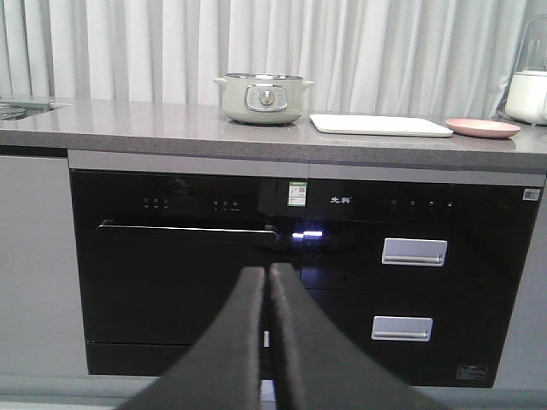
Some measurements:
[request] Depth order question: does the spot at column 38, row 255 come after the spot at column 30, row 94 going away from the camera?
(1) Yes (2) No
[reply] 2
[request] Looking at this photo, what's the depth of the spot at column 223, row 171?
(1) 180.7 centimetres (2) 99.8 centimetres (3) 55.1 centimetres
[reply] 2
[request] From the camera, how far is the spot at column 68, row 252?
(1) 60.8 centimetres (2) 110.9 centimetres
[reply] 2
[request] Could you figure out which of the spot at column 480, row 82 and the spot at column 70, row 257 is farther away?
(1) the spot at column 70, row 257 (2) the spot at column 480, row 82
[reply] 2
[request] camera to the spot at column 379, row 206 distance pls
(1) 103.1 centimetres (2) 216.1 centimetres
[reply] 1
[request] Quick check: how far is the spot at column 480, row 82 from the spot at column 30, row 94?
(1) 356.1 centimetres (2) 245.4 centimetres (3) 116.6 centimetres (4) 169.2 centimetres
[reply] 4
